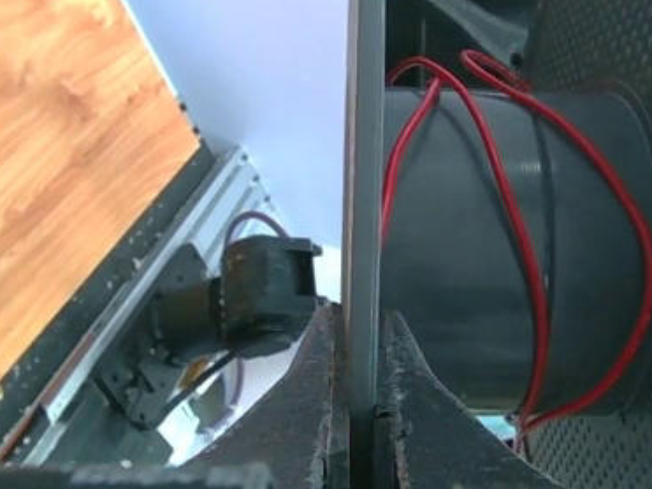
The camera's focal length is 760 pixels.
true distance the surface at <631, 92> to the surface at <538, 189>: 1.2 inches
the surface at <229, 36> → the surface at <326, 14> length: 4.5 inches
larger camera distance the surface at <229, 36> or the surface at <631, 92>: The surface at <229, 36>
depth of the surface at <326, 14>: 32.1 inches
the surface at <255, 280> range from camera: 23.1 inches
